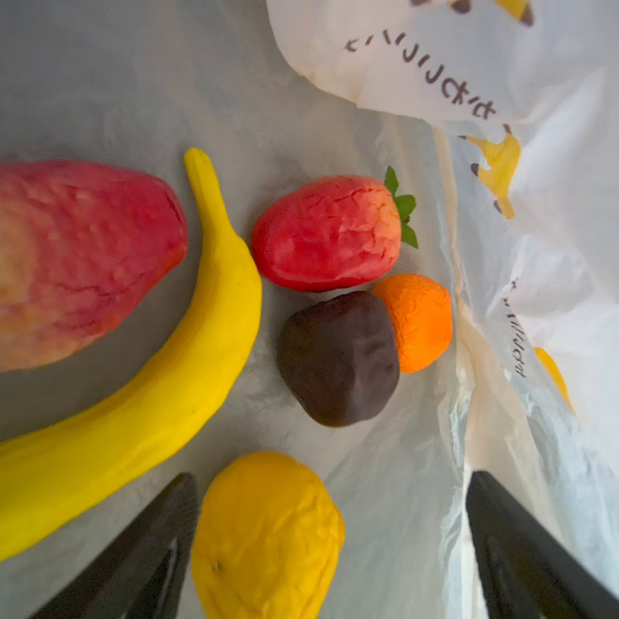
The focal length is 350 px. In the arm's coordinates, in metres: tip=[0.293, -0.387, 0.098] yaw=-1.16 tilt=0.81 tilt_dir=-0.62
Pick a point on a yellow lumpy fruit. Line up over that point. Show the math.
Yellow lumpy fruit: pixel (265, 535)
Spot straight below the gripper: (211, 411)
Error right in the image ~ -0.001 m
Error up in the image ~ -0.029 m
Image right, in the arm's axes = (cos(yaw), sin(yaw)) = (cos(-1.16), sin(-1.16)) = (0.399, -0.917)
Image up, in the arm's axes = (-sin(yaw), cos(yaw)) = (0.917, 0.399)
Move = error right * image right + error up * image up = -0.001 * (0.399, -0.917) + (-0.029) * (0.917, 0.399) = (-0.027, -0.011) m
Goal = tip + move = (0.293, -0.387) + (-0.027, -0.011) = (0.266, -0.398) m
Length of the move = sqrt((-0.027)**2 + (-0.011)**2) = 0.029 m
Lined up before the move (within 0.02 m)? 0.029 >= 0.02, so no
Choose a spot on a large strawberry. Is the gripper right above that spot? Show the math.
Large strawberry: pixel (18, 261)
Spot straight below the gripper: (211, 411)
Error right in the image ~ -0.061 m
Error up in the image ~ 0.061 m
Image right, in the arm's axes = (cos(yaw), sin(yaw)) = (cos(-1.16), sin(-1.16)) = (0.399, -0.917)
Image up, in the arm's axes = (-sin(yaw), cos(yaw)) = (0.917, 0.399)
Move = error right * image right + error up * image up = -0.061 * (0.399, -0.917) + 0.061 * (0.917, 0.399) = (0.032, 0.080) m
Goal = tip + move = (0.293, -0.387) + (0.032, 0.080) = (0.325, -0.307) m
Length of the move = sqrt(0.032**2 + 0.080**2) = 0.086 m
Lined up (within 0.02 m)? 0.086 >= 0.02, so no
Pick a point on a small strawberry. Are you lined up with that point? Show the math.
Small strawberry: pixel (330, 233)
Spot straight below the gripper: (211, 411)
Error right in the image ~ 0.039 m
Error up in the image ~ 0.074 m
Image right, in the arm's axes = (cos(yaw), sin(yaw)) = (cos(-1.16), sin(-1.16)) = (0.399, -0.917)
Image up, in the arm's axes = (-sin(yaw), cos(yaw)) = (0.917, 0.399)
Move = error right * image right + error up * image up = 0.039 * (0.399, -0.917) + 0.074 * (0.917, 0.399) = (0.083, -0.006) m
Goal = tip + move = (0.293, -0.387) + (0.083, -0.006) = (0.376, -0.393) m
Length of the move = sqrt(0.083**2 + (-0.006)**2) = 0.083 m
Lined up (within 0.02 m)? 0.083 >= 0.02, so no
